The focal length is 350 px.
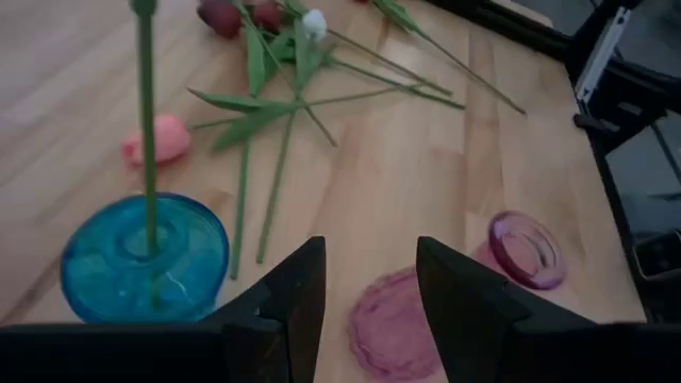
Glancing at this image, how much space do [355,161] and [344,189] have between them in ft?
0.13

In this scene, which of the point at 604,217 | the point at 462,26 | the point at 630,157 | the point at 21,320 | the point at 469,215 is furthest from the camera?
the point at 630,157

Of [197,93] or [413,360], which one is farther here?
[197,93]

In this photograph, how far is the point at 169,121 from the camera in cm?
29.0

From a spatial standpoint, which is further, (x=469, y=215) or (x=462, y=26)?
(x=462, y=26)

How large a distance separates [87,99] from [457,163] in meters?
0.36

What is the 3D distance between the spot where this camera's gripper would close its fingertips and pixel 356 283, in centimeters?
17.0

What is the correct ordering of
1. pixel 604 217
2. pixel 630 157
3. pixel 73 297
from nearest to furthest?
pixel 73 297, pixel 604 217, pixel 630 157

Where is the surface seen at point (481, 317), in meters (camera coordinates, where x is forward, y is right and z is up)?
(0.067, 0.027, -0.024)

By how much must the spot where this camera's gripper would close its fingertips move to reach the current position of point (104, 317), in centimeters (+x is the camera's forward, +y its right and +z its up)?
(3.1, -10.8, -3.2)

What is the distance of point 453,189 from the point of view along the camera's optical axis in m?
0.36

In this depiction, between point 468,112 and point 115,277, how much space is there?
42.4 cm

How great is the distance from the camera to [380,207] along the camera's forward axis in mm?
320

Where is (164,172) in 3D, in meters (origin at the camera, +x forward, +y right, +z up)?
(0.277, -0.144, 0.018)

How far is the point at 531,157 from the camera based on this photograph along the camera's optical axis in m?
0.43

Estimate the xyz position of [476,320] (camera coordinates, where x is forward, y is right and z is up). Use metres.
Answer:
(0.069, 0.027, -0.025)

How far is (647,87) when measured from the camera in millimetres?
625

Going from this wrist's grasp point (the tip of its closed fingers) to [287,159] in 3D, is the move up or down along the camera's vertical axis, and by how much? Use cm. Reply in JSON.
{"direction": "up", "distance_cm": 5.2}

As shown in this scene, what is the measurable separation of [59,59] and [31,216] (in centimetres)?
16.6

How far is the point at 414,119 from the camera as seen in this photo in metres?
0.41

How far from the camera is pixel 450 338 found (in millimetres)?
81

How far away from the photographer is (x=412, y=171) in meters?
0.36

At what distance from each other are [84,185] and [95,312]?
154mm

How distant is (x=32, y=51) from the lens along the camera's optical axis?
0.31 m

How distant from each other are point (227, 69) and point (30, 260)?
0.791 ft

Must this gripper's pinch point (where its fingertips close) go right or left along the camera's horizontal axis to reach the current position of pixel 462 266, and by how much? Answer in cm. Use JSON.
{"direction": "right", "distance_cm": 1.9}
